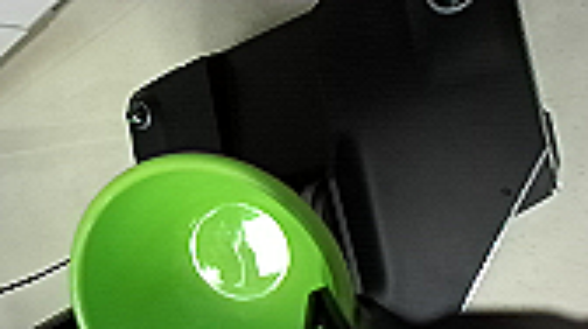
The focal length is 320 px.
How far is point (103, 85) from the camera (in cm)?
105.8
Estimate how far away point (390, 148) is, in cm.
38.9
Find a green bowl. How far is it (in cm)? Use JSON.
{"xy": [204, 250], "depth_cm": 17.5}
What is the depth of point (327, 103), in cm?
41.8
